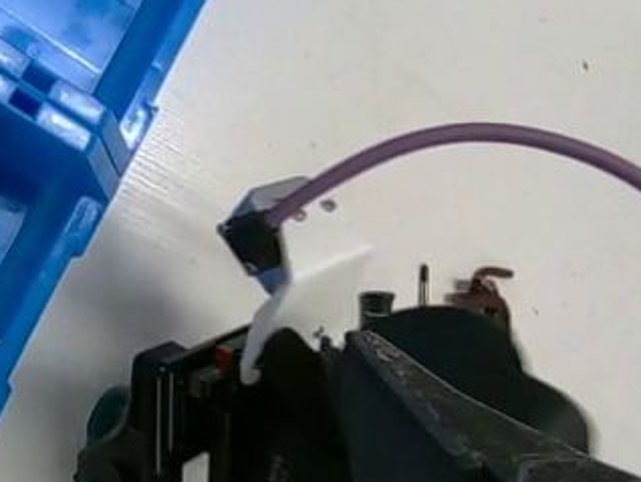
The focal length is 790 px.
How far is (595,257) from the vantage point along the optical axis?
2.154ft

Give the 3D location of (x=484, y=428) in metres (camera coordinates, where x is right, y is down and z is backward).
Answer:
(0.019, 0.023, -0.099)

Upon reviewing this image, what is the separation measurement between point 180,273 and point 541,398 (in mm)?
269

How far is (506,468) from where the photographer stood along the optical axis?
85mm

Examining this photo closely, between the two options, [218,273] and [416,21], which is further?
[416,21]

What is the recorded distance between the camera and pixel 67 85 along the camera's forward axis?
0.298 m

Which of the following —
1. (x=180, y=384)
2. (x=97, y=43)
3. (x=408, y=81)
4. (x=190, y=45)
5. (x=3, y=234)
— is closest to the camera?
(x=180, y=384)

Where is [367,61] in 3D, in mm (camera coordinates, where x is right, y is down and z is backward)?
(28, -115, -522)

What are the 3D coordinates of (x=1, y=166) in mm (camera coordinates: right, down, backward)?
(-160, -38, -378)

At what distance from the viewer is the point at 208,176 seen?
0.460 meters

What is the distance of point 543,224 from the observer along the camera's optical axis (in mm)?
621

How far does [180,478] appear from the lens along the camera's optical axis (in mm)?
324

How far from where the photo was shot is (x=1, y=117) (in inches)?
11.84

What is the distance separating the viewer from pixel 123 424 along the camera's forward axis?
0.329 meters

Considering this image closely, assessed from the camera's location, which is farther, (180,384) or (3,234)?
(3,234)

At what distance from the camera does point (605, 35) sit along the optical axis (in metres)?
0.651

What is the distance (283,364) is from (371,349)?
0.563 feet

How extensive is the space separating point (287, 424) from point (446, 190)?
0.971 feet

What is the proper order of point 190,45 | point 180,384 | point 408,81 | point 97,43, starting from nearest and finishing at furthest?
point 180,384, point 97,43, point 190,45, point 408,81

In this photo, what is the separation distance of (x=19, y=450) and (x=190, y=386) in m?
0.155

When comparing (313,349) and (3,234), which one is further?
(3,234)

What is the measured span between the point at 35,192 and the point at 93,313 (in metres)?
0.076

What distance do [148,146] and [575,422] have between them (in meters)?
0.288
